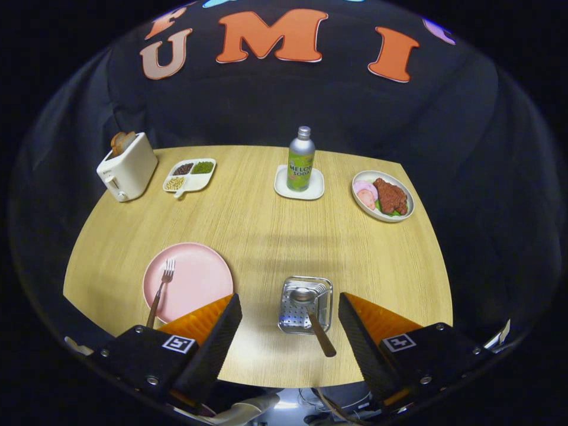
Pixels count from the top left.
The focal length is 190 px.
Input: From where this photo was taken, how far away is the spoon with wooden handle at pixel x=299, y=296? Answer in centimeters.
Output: 31.8 cm
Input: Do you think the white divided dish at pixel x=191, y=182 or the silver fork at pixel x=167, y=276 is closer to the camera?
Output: the silver fork
